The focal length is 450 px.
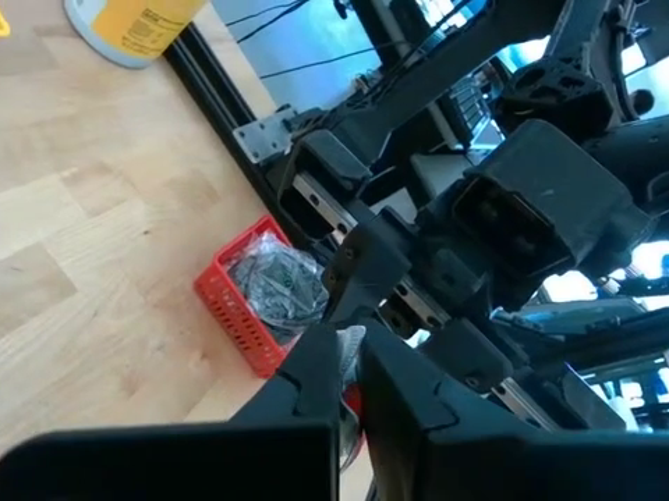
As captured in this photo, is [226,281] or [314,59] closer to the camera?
[226,281]

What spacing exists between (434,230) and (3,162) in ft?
1.12

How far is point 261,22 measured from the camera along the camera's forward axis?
1037mm

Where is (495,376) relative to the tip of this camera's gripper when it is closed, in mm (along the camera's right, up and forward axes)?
(59, -29, 70)

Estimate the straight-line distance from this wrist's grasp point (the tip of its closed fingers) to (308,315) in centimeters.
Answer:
34.1

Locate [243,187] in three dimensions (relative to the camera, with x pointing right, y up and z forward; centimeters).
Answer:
(-11.8, 8.1, 57.2)

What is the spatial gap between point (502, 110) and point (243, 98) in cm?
45.0

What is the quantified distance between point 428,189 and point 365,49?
1.188ft

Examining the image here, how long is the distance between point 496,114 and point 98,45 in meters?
0.41

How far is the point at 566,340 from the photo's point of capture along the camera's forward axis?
0.55m

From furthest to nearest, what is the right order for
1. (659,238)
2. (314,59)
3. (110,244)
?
1. (314,59)
2. (110,244)
3. (659,238)

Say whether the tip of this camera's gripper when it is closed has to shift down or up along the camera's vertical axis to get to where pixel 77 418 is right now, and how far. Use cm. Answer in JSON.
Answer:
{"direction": "down", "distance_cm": 10.1}

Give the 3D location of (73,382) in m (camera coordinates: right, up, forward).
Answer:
(-0.193, -0.097, 0.318)

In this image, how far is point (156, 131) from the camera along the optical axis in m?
0.49

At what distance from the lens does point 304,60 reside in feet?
3.45

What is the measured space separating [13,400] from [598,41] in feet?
1.48

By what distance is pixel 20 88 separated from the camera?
0.38 m

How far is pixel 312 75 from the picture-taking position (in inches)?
40.97

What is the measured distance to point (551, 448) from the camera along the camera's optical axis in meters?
0.04

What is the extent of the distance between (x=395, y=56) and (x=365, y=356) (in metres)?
0.99

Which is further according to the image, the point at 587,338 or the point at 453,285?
the point at 587,338

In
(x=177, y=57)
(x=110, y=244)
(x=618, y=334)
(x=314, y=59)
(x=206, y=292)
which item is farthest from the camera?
(x=314, y=59)

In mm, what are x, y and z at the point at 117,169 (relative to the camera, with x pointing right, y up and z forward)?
(-212, 80, 427)

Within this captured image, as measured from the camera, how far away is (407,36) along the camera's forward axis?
973 mm

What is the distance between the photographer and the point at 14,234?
32.6 cm

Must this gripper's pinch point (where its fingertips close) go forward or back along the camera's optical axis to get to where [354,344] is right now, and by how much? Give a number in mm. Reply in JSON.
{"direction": "back", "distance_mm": 18}

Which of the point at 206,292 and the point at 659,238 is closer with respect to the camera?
the point at 659,238
